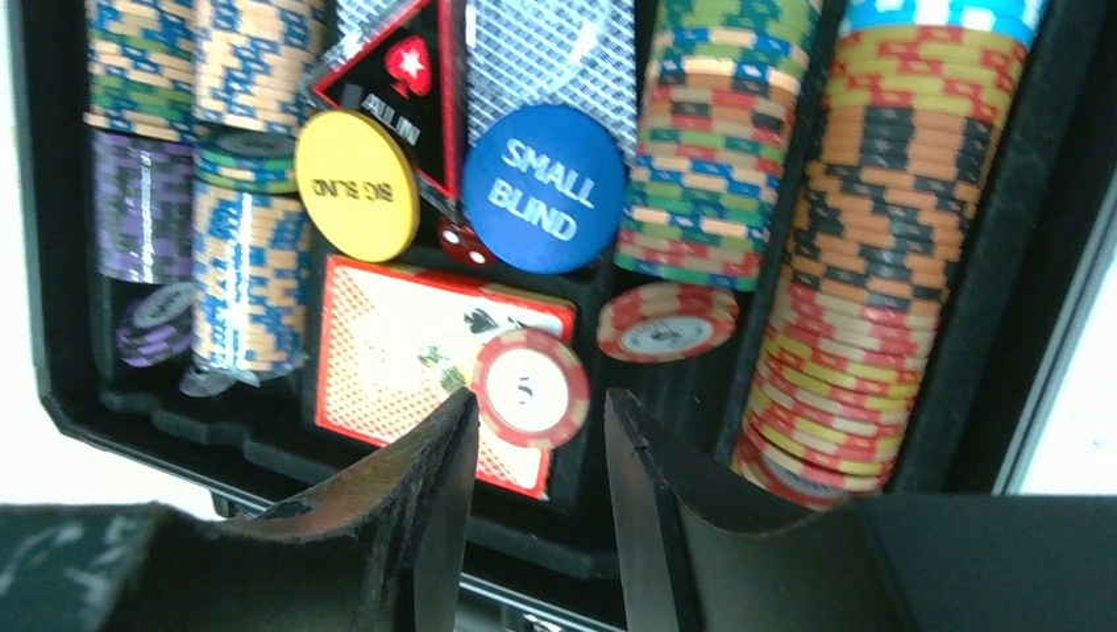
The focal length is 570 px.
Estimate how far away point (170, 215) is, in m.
0.20
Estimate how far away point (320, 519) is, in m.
0.07
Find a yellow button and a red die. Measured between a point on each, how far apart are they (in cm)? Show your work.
Yellow button: pixel (354, 174), depth ≈ 17.7 cm
Red die: pixel (459, 240), depth ≈ 18.1 cm
Gap across the image ≈ 3.8 cm
Depth gap = 18.1 - 17.7 = 0.4 cm
Distance = √(gap across the image² + depth gap²) = √(3.8² + 0.4²) = 3.8 cm
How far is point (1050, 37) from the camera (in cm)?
12.0
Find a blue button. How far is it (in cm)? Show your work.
Location: (544, 167)
Opposite edges: (544, 105), (544, 273)
Size in pixels = 273 - 105 = 168 px
Actual size ≈ 4.8 cm
Distance from the camera = focal length × actual size / size in pixels = 570 × 4.8 / 168 = 16.3 cm
